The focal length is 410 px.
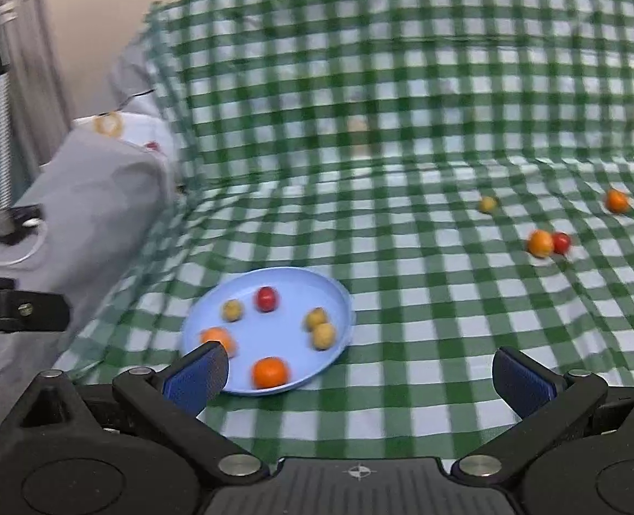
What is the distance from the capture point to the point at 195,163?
29.61 inches

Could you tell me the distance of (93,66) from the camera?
0.940 metres

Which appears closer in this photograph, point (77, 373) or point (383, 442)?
point (383, 442)

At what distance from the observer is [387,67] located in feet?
2.259

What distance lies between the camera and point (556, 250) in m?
0.486

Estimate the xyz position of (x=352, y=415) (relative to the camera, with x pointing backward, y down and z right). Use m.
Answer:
(-0.357, 0.146, 0.030)

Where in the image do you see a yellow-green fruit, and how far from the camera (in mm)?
(487,204), 584 mm

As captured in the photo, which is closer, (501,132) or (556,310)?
(556,310)

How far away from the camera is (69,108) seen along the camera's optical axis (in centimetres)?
100.2

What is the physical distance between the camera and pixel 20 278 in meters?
0.394

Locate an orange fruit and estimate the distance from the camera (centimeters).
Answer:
[616,201], 52.0 centimeters

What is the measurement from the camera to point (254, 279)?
52.3cm

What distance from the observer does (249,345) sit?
44.7cm

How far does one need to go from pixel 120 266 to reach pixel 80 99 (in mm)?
757

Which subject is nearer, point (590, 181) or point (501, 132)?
point (590, 181)

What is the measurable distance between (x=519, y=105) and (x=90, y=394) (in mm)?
803

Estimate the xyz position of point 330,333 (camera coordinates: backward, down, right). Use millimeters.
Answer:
(-425, 80, 14)

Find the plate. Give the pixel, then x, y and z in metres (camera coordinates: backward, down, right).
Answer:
(277, 278), at (-0.524, 0.027, -0.051)

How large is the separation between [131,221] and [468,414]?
55.4 cm

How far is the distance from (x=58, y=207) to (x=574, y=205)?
2.564 feet
